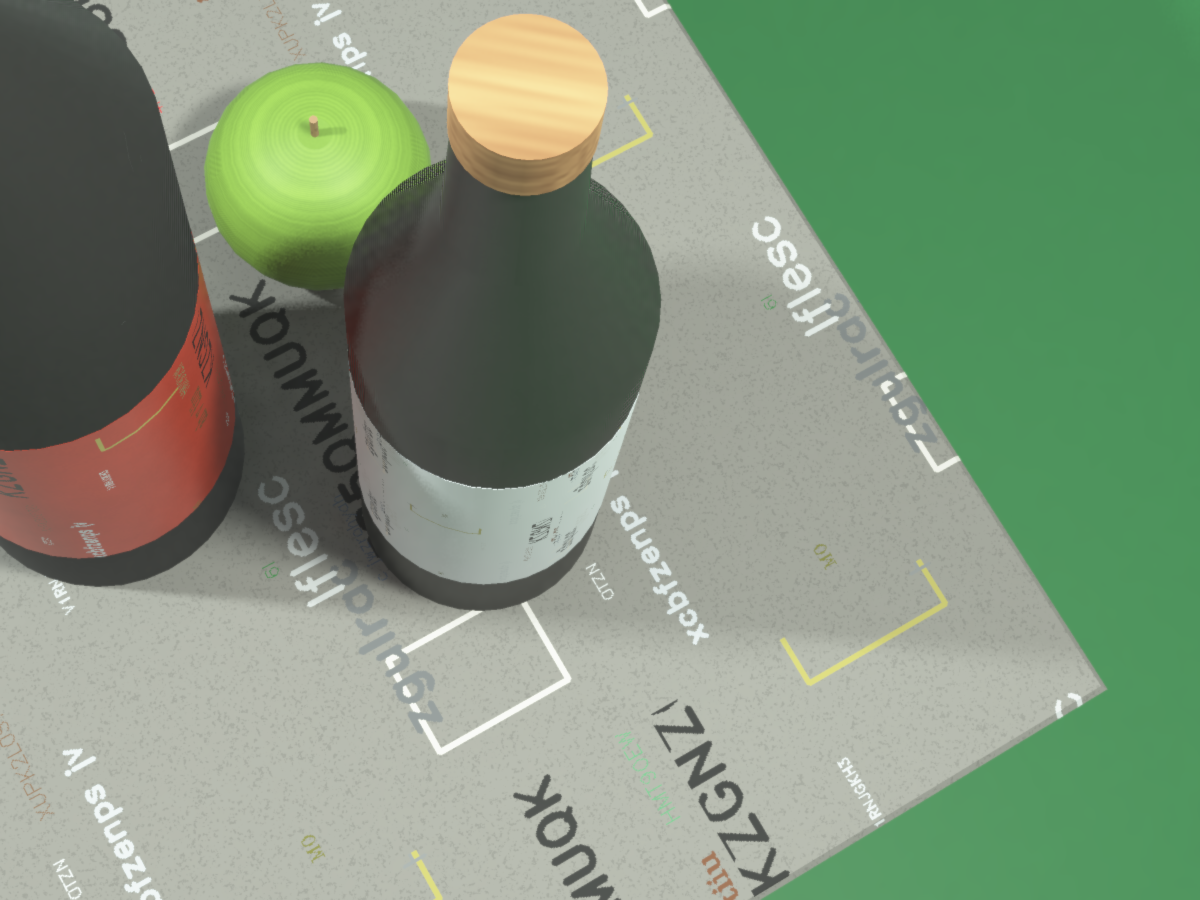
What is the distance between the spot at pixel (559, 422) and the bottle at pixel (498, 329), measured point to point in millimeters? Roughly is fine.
37 mm
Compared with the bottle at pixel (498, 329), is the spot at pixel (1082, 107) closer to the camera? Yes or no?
no
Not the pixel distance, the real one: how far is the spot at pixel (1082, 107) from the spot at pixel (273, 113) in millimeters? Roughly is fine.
1006 mm
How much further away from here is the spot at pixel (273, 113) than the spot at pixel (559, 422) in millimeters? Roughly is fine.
153 mm
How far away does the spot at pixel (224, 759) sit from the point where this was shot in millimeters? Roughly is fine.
661 mm
